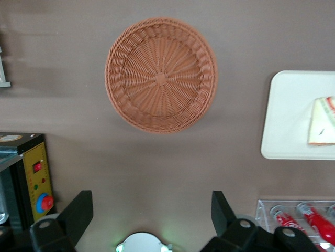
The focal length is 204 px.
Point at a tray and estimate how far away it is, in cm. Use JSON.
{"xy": [288, 116], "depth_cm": 60.3}
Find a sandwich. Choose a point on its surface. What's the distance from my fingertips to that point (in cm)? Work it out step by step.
Where the fingertips would meet: at (153, 193), depth ≈ 16.3 cm
Sandwich: at (322, 122), depth ≈ 56.9 cm
Forward = object depth - fingertip depth = 56.9 - 16.3 = 40.6 cm
Right of the fingertips ≈ 44.4 cm
Down from the fingertips ≈ -7.0 cm
Straight-line distance = sqrt(forward^2 + right^2 + down^2) = sqrt(40.6^2 + 44.4^2 + (-7.0)^2) = 60.6 cm
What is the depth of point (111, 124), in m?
0.618
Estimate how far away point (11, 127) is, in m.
0.623
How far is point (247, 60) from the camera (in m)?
0.564
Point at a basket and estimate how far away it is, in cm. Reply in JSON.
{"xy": [161, 73], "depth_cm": 56.3}
